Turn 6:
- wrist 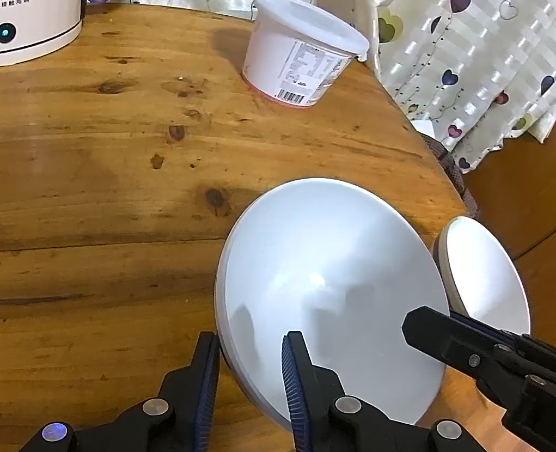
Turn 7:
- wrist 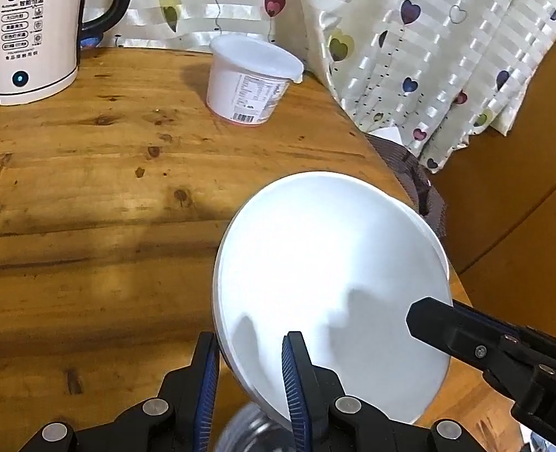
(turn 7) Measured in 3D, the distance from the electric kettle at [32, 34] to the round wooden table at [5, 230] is 22.6cm.
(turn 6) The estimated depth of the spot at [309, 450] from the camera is 6.4cm.
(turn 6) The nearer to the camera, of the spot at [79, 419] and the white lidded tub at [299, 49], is the spot at [79, 419].
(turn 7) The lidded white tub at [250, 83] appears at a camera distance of 35.7cm.
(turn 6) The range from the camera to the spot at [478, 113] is 75.3cm.
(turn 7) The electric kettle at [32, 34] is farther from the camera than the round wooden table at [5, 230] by 4.1cm.
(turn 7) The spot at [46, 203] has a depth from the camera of 23.7cm.
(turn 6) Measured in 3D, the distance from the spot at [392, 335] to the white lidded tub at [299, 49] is 23.9cm.
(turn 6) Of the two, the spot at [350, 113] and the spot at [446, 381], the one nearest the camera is the spot at [446, 381].
